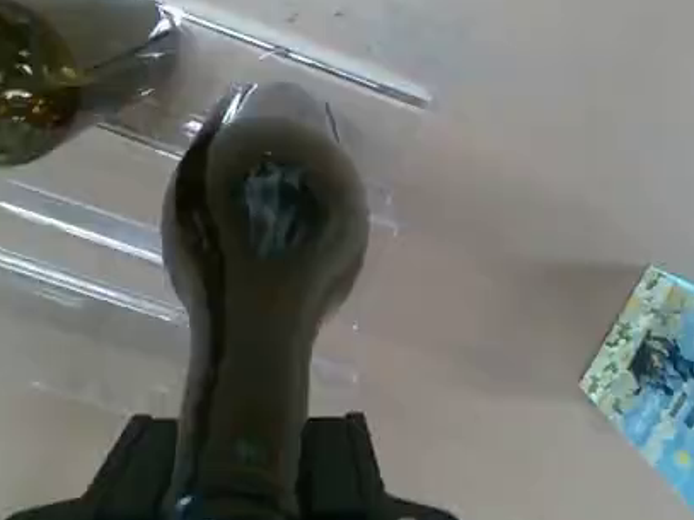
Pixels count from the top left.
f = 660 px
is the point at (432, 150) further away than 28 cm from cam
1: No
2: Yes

2

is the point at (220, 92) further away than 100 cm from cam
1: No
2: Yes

1

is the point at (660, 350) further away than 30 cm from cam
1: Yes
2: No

1

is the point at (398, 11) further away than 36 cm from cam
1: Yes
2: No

1

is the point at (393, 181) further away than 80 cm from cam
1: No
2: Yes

1

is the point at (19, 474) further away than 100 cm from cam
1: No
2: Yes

1

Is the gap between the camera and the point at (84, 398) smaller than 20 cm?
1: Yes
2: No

2

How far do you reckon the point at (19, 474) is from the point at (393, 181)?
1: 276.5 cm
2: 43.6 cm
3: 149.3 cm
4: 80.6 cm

2

